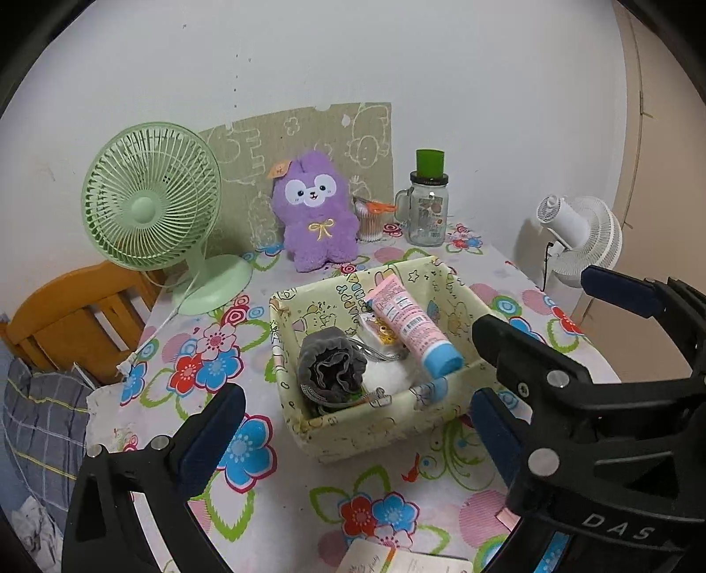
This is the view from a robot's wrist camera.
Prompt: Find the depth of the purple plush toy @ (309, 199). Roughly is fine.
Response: Approximately 17 inches.

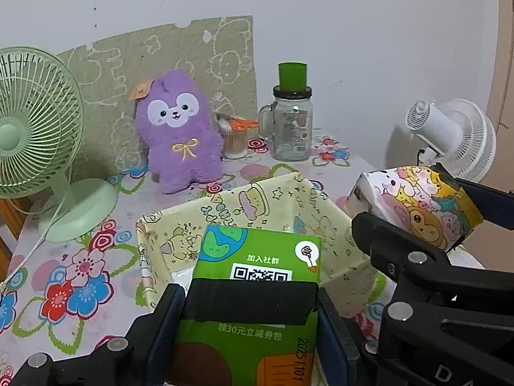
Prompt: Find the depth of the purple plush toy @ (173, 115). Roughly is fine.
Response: Approximately 18 inches.

